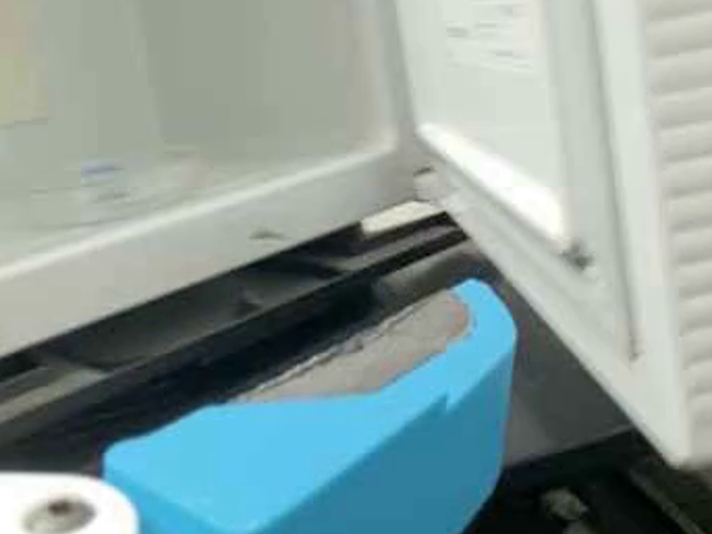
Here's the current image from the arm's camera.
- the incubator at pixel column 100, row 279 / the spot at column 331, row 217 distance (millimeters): 135
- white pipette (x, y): not in this picture
